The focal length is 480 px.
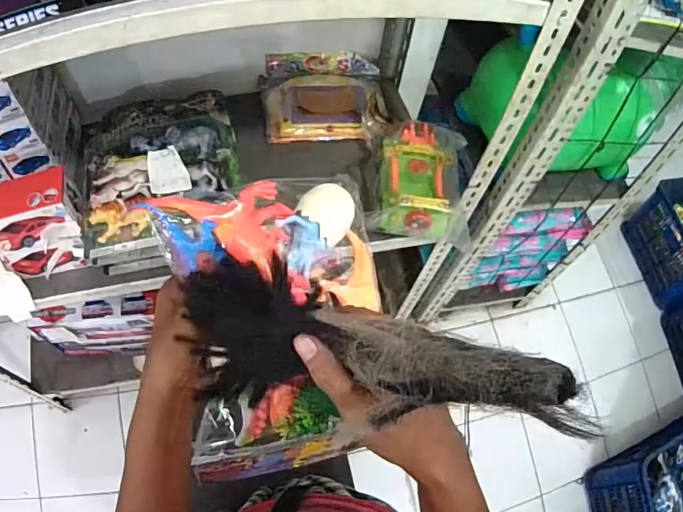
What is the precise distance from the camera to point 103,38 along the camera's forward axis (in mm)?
313

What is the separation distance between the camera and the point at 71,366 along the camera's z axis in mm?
1140

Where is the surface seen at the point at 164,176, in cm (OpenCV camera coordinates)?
(-24.0, -11.2, 62.2)

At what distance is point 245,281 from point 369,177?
511mm

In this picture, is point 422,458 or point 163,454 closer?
point 422,458

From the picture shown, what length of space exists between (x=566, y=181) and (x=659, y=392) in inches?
47.08

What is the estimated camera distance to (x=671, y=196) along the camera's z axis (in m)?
1.496

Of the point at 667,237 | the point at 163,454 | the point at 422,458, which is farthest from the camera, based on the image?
the point at 667,237

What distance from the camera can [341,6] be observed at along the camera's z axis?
35.4 centimetres

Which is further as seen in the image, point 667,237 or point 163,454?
point 667,237

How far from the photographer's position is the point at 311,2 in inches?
13.50

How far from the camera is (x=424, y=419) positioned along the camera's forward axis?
25.0 cm

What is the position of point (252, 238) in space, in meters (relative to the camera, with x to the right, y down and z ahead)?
(-0.063, -0.013, 0.339)

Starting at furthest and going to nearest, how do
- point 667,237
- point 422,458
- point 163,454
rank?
point 667,237 → point 163,454 → point 422,458

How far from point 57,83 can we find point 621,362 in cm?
196.1

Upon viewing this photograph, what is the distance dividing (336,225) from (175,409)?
0.184m

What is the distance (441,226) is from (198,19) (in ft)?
1.648

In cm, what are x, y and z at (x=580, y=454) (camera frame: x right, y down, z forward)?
(82.1, 64.1, 137.0)

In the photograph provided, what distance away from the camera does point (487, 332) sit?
1.559 meters

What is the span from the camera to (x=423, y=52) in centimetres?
93.2

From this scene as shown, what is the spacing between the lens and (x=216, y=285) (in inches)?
12.57

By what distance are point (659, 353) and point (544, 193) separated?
3.917 feet
